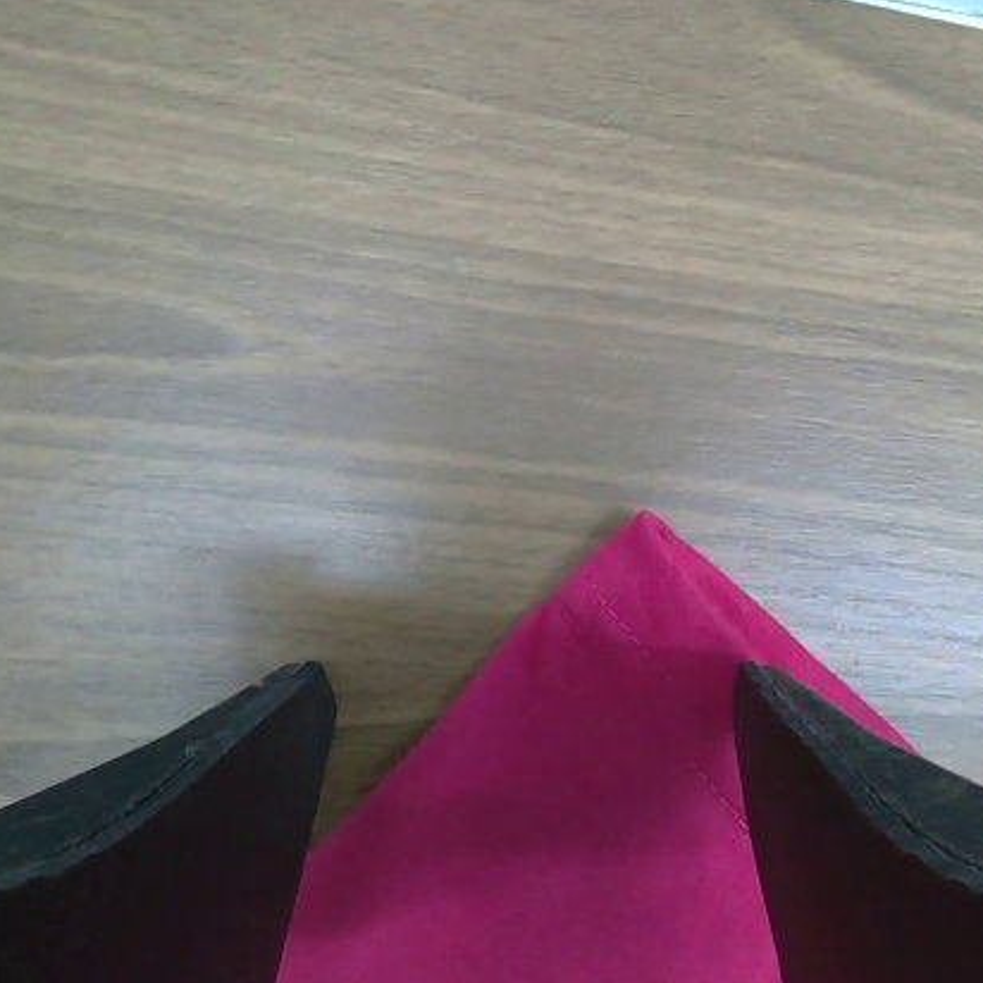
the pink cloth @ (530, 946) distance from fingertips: 4.7 centimetres
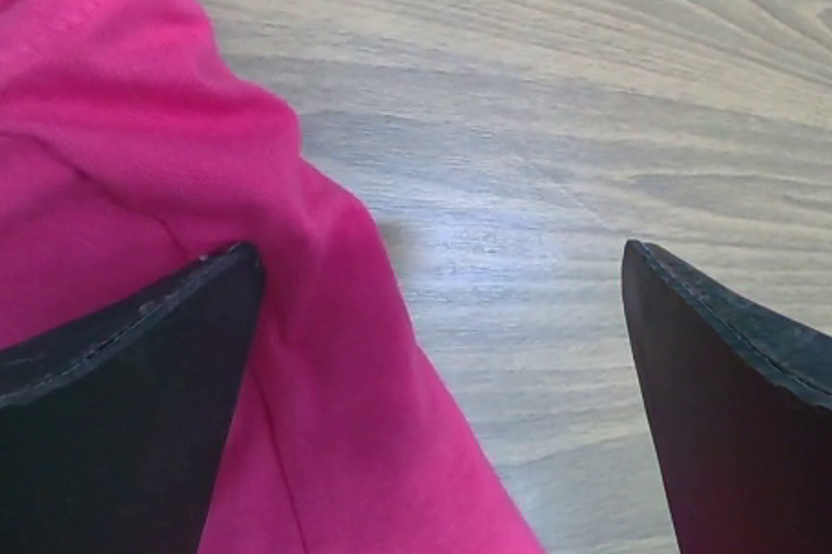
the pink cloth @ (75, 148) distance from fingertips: 7.5 centimetres
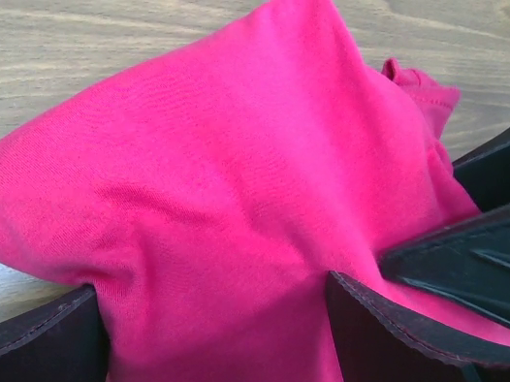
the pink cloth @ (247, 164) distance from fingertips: 4.6 centimetres
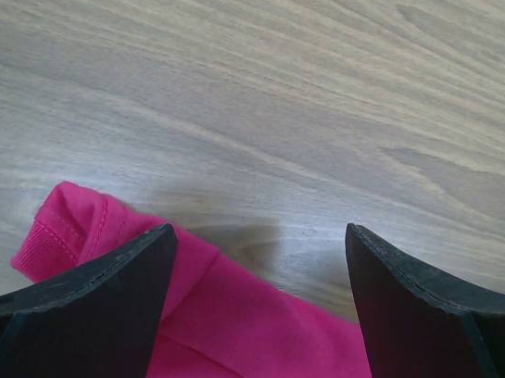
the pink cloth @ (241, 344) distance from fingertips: 5.1 centimetres
